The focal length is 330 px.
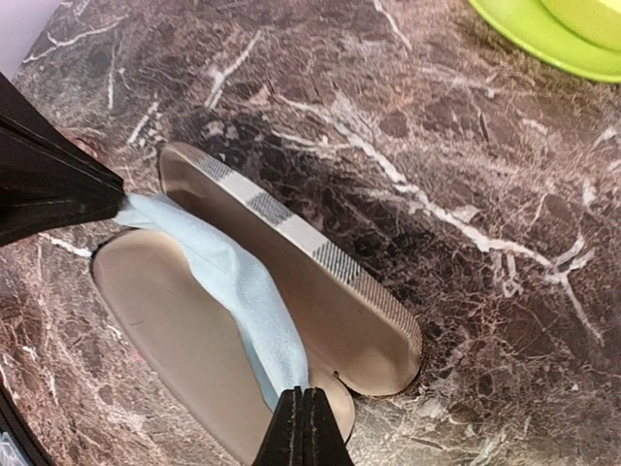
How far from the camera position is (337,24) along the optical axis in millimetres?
190

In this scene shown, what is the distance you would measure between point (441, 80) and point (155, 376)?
24.5cm

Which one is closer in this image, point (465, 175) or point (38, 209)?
point (38, 209)

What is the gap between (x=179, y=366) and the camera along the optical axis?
129 mm

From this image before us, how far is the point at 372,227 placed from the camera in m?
0.161

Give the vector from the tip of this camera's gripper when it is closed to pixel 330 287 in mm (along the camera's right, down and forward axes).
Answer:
(10, -33, 20)

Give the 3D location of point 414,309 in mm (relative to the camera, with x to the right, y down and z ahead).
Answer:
(53, 36, 148)

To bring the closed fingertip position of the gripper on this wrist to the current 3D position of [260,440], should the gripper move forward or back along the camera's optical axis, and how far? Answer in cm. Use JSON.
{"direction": "forward", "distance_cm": 1.8}

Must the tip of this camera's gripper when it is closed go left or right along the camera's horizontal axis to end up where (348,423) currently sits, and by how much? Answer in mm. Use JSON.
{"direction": "right", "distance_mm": 20}

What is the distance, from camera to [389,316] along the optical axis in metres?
0.103

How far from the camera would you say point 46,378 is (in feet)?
0.703

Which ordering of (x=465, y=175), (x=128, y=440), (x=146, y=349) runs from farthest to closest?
(x=128, y=440)
(x=465, y=175)
(x=146, y=349)

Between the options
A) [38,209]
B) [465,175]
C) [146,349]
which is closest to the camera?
[38,209]

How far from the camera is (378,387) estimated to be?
0.127 m

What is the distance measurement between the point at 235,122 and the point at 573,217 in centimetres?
20.2

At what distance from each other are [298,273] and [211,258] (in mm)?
34

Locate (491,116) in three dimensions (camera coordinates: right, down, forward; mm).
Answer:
(103, -63, 152)

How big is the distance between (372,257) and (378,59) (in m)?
0.117

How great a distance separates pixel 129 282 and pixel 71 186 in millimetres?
70

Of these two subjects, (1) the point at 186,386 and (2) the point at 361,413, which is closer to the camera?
(1) the point at 186,386

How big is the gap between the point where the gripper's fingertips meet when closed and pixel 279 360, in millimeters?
17

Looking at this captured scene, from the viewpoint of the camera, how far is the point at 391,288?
15.3 cm

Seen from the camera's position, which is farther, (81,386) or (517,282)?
(81,386)

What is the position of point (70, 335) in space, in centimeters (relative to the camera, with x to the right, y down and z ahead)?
(-18.2, 8.0, 21.1)

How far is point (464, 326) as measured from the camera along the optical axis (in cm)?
14.0

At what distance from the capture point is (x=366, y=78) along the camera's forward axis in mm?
177

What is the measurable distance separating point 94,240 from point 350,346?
201 millimetres
